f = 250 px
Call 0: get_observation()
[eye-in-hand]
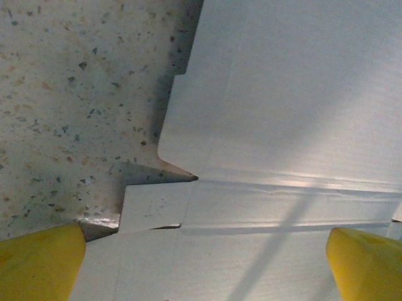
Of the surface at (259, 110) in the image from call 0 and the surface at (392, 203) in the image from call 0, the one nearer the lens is the surface at (259, 110) in the image from call 0.
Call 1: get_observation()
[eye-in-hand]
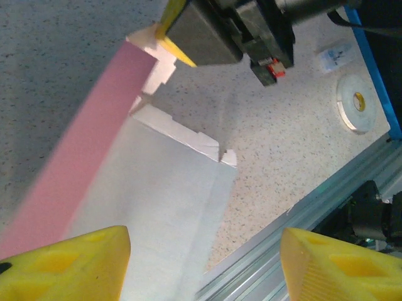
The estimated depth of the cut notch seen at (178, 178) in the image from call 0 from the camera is 12 cm.
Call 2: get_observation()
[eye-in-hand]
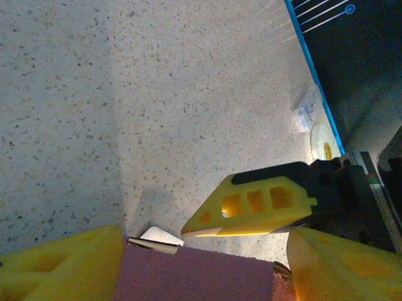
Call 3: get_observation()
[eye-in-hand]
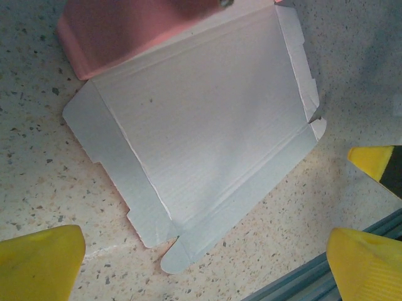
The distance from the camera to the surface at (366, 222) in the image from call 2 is 10 cm.
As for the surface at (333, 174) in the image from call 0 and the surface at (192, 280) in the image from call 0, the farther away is the surface at (333, 174) in the image from call 0.
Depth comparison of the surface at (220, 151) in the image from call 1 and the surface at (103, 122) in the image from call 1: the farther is the surface at (220, 151) in the image from call 1.
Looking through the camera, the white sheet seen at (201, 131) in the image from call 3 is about 20 cm away.
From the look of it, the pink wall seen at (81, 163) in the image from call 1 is 15 cm from the camera.
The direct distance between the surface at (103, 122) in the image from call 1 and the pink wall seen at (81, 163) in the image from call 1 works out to 3 cm.
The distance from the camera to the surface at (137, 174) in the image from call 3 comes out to 17 cm.
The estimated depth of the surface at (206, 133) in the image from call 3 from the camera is 20 cm.
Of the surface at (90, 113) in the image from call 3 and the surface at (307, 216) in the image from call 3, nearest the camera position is the surface at (90, 113) in the image from call 3.
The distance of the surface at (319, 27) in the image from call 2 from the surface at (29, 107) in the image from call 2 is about 58 cm.
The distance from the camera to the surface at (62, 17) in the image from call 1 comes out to 27 cm.
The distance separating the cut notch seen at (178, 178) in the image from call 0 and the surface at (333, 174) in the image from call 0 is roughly 11 cm.
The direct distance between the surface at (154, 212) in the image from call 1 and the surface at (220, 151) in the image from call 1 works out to 12 cm.
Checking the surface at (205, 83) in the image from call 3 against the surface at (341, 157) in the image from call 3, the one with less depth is the surface at (205, 83) in the image from call 3.
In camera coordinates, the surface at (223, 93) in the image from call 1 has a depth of 36 cm.
